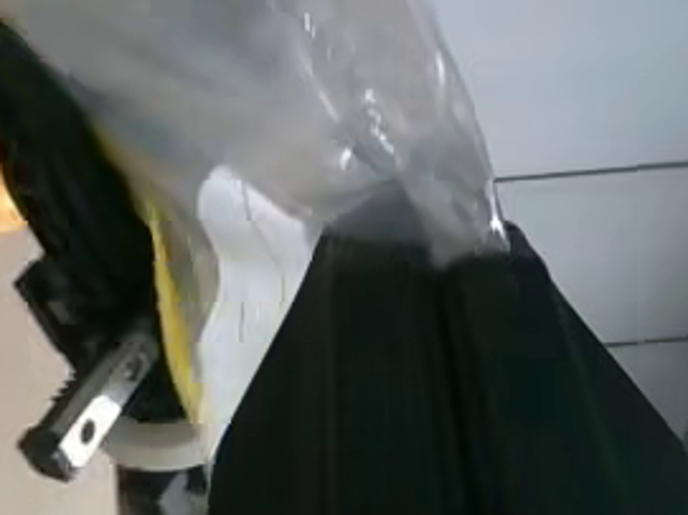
Relative to the camera, the point at (62, 295) sits at a depth of 0.19 m.
In camera coordinates, the point at (346, 272) has a depth of 0.08 m.
The distance between the lens and the point at (110, 397) is 0.19 m.
The range from the camera to the point at (384, 196) is 0.09 m.
The actual distance between the point at (62, 295) and the point at (488, 325) is close to 0.14 m.
The distance between the lens and the point at (338, 232) is 0.08 m.
